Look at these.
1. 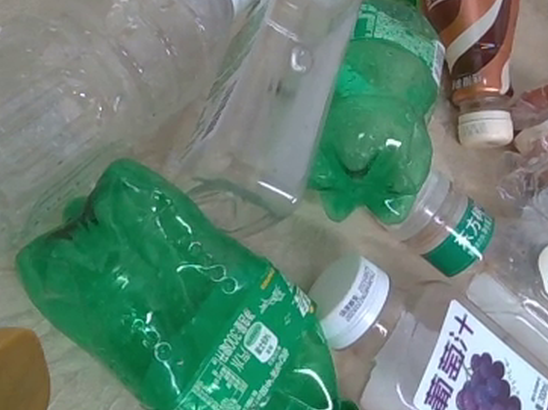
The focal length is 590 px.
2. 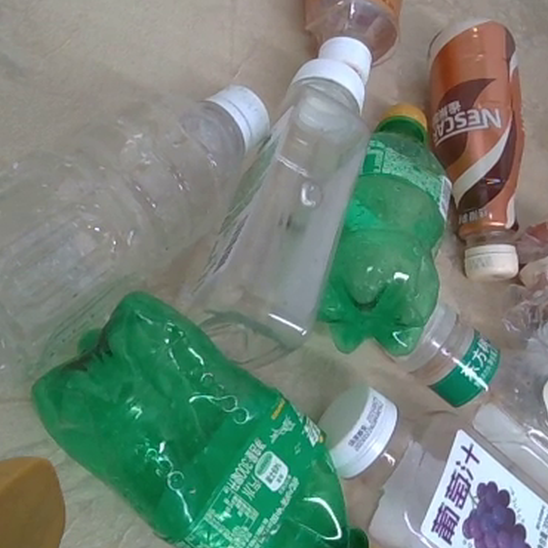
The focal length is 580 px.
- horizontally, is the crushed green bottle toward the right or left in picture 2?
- Right.
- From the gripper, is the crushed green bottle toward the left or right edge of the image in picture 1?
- Right.
